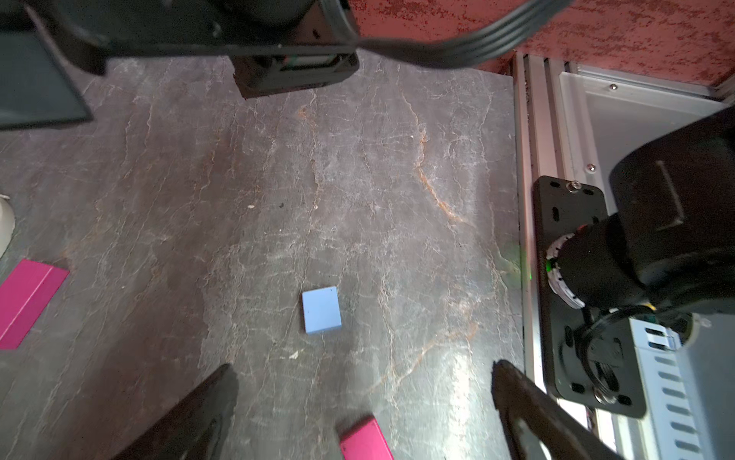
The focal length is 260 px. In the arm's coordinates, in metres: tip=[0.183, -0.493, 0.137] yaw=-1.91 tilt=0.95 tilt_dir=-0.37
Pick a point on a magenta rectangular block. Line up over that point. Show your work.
Magenta rectangular block: at (363, 444)
Going straight down, the gripper lands at: (358, 372)
Offset right in the image ≈ 0.004 m
Offset up in the image ≈ -0.041 m
Image right, in the arm's axes = (cos(yaw), sin(yaw)) = (cos(-1.91), sin(-1.91)) = (-0.333, -0.943)
Image up, in the arm's axes = (-sin(yaw), cos(yaw)) = (0.943, -0.333)
Move = offset right · image right + offset up · image up = 0.004 · (-0.333, -0.943) + (-0.041) · (0.943, -0.333) = (-0.040, 0.010) m
New position = tip + move = (0.183, -0.493) + (-0.040, 0.010) = (0.143, -0.483) m
Length of the move = √((-0.040)² + 0.010²) = 0.041 m
Lined up before moving (within 0.02 m)? 0.041 ≥ 0.02, so no
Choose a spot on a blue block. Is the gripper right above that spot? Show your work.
Blue block: at (322, 318)
Going straight down, the gripper lands at: (358, 372)
Offset right in the image ≈ -0.028 m
Offset up in the image ≈ 0.036 m
Image right, in the arm's axes = (cos(yaw), sin(yaw)) = (cos(-1.91), sin(-1.91)) = (-0.333, -0.943)
Image up, in the arm's axes = (-sin(yaw), cos(yaw)) = (0.943, -0.333)
Move = offset right · image right + offset up · image up = -0.028 · (-0.333, -0.943) + 0.036 · (0.943, -0.333) = (0.043, 0.014) m
New position = tip + move = (0.183, -0.493) + (0.043, 0.014) = (0.226, -0.479) m
Length of the move = √(0.043² + 0.014²) = 0.045 m
Lined up (within 0.02 m)? 0.045 ≥ 0.02, so no
